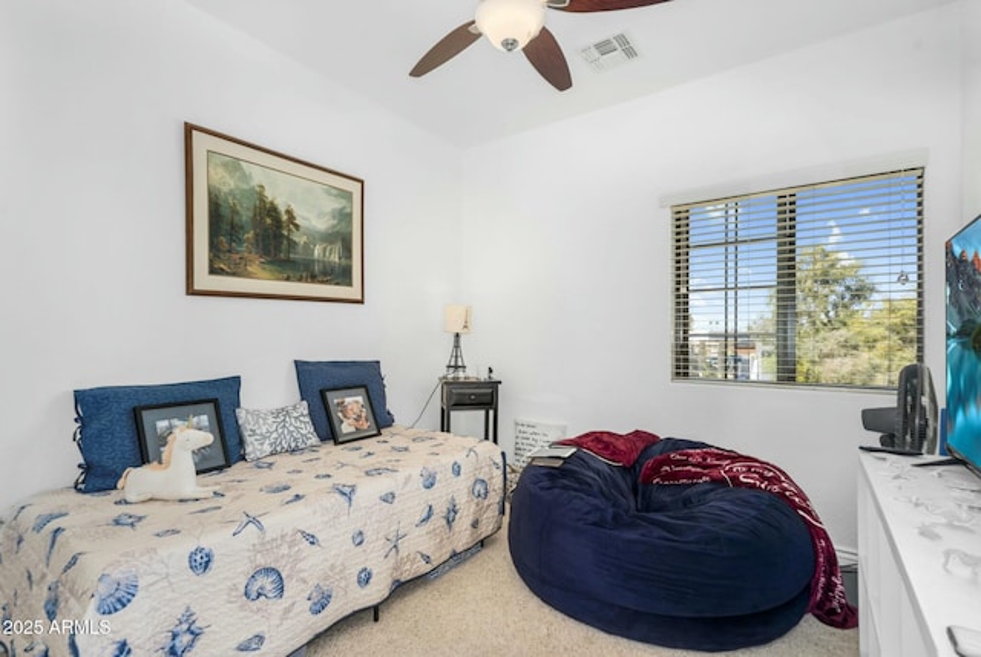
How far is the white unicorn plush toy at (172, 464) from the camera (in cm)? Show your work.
Opposite edges: (117, 488), (215, 488)
Actual size ≈ 37.4 cm
Size in the image = 215 - 117 = 98 px
Focal length ≈ 470 px
Distance from the camera = focal length * actual size / size in the image = 470 * 37.4 / 98 = 179.4 cm
